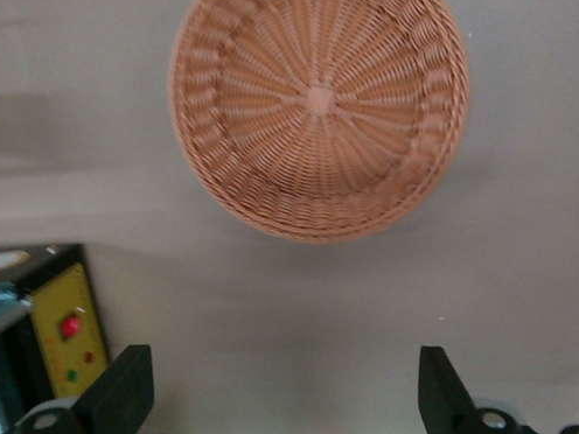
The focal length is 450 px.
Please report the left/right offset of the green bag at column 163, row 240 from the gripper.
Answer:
Not in frame.
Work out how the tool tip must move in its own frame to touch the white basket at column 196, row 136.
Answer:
Not in this picture.
